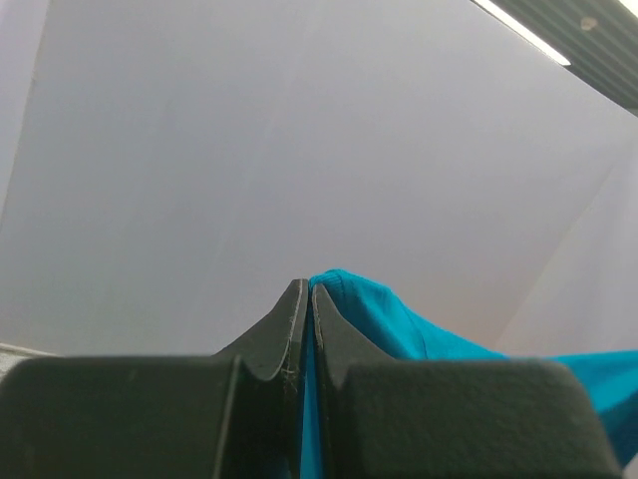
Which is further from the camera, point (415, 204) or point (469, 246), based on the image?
point (469, 246)

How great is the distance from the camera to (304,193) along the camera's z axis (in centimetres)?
80.7

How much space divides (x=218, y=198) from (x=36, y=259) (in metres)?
0.360

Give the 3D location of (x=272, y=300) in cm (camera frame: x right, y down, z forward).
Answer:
(-8.7, 13.0, 88.7)

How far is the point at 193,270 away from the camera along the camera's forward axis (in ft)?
2.672

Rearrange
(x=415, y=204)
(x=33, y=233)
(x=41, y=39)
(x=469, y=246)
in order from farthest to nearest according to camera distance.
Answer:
(x=469, y=246), (x=415, y=204), (x=33, y=233), (x=41, y=39)

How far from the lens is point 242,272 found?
844mm

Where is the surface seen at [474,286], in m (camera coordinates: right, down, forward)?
(0.425, 0.114, 1.018)

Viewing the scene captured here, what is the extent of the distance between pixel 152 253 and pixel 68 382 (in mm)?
805

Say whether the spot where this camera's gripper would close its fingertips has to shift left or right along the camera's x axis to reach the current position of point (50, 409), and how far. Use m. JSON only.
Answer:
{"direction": "left", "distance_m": 0.019}

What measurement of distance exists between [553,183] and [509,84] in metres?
0.286

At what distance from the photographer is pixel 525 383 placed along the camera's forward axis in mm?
32

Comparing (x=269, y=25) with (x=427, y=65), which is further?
(x=427, y=65)

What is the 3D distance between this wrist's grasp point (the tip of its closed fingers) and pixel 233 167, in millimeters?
642

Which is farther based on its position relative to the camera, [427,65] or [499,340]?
[499,340]

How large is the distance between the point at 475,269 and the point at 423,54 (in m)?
0.536

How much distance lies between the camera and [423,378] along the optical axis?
3.2cm

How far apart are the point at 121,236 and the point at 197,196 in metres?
0.166

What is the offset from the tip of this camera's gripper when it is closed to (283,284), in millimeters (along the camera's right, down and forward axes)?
(-60, 75, 729)

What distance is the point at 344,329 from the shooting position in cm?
9.6

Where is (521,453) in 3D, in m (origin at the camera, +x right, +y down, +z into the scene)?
(0.016, 0.016, 0.028)

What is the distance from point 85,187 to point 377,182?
22.31 inches

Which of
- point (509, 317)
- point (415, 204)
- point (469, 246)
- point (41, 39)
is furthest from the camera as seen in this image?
point (509, 317)

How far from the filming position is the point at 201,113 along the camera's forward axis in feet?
2.299

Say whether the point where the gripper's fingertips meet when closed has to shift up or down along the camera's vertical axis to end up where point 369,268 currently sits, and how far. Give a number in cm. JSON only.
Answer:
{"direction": "down", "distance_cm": 4.2}

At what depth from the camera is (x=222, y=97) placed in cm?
69.9

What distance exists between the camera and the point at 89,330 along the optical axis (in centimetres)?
80.9
